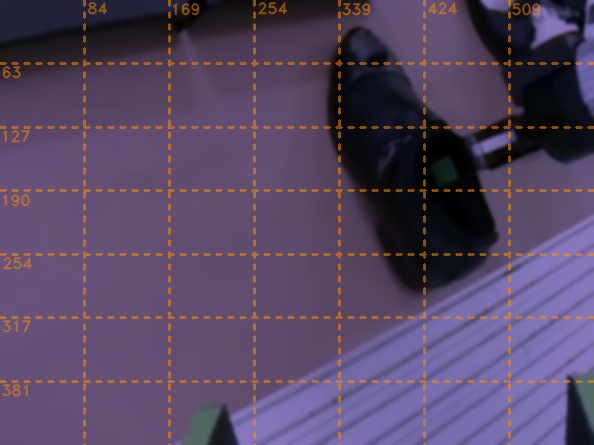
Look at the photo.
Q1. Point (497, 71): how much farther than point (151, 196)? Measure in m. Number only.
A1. 0.18

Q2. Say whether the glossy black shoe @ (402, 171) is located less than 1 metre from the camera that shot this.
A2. Yes.

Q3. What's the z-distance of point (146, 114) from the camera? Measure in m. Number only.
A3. 0.53

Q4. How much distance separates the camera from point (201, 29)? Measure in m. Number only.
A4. 0.57

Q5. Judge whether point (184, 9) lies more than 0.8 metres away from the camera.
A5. No.

